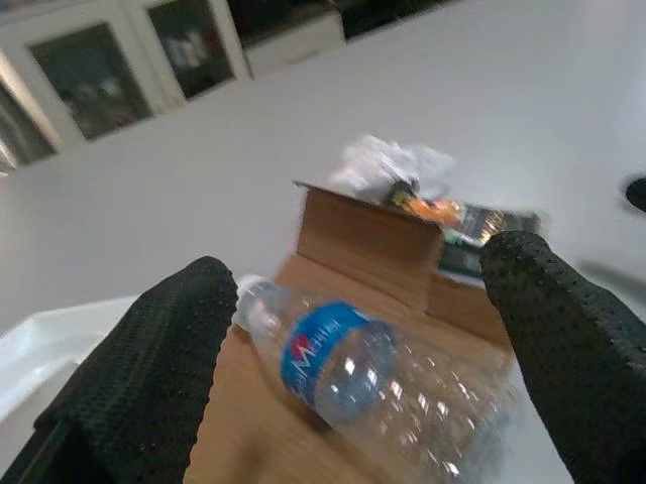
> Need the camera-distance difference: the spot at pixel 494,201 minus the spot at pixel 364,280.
5.0 centimeters
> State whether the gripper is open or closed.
It is open.
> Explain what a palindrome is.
A palindrome is a word or phrase that reads the same forwards and backwards, such as "level".
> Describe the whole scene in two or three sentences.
A clear plastic bottle with a blue label lies on an open piece of brown cardboard on a pale surface. Behind it are a crumpled white item and a colorful package, with a white tray-like object at the left and glass-fronted cabinets in the background. Two dark, textured gripper fingers reach in from the left and right.
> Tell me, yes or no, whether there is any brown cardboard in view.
Yes, there is brown cardboard in view.
